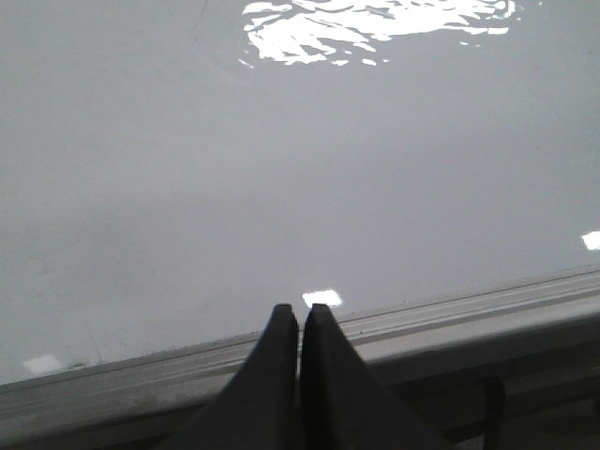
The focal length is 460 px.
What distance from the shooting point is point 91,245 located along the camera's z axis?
169 millimetres

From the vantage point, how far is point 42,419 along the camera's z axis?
0.467 feet

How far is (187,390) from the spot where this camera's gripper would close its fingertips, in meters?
0.055

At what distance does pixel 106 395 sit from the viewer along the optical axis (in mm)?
147

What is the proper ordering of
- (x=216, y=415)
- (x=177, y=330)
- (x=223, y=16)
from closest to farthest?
(x=216, y=415)
(x=177, y=330)
(x=223, y=16)

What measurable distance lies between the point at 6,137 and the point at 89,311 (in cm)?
7.1

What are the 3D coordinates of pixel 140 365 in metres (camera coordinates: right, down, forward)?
(-0.054, 0.053, 0.156)

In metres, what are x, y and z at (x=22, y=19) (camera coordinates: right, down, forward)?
(-0.106, -0.071, 0.177)

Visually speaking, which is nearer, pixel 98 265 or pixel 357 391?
pixel 357 391

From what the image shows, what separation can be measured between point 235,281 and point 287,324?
7.6 centimetres

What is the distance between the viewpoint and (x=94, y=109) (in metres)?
0.177

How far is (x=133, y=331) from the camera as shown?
0.536ft

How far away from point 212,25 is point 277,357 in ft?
0.498

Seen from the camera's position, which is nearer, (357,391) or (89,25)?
(357,391)

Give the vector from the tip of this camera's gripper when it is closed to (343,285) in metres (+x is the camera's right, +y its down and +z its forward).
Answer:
(0.017, -0.003, 0.059)

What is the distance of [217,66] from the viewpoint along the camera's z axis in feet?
0.621

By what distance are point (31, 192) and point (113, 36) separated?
67mm

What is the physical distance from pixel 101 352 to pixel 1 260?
0.049 metres

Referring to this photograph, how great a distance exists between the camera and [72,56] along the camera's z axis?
0.177m

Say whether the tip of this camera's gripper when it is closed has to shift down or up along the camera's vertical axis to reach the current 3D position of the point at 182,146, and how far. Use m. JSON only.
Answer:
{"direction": "up", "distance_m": 0.056}

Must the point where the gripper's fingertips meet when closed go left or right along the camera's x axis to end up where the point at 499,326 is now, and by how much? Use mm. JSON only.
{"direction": "right", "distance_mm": 70}

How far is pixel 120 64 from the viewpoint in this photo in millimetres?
179

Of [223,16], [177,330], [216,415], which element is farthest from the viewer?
[223,16]

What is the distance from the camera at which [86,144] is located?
0.569 feet

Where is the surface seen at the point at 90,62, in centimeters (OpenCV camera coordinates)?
(-8.0, -5.5, 17.8)

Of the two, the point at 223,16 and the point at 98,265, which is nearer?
the point at 98,265

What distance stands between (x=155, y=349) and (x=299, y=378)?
0.256ft
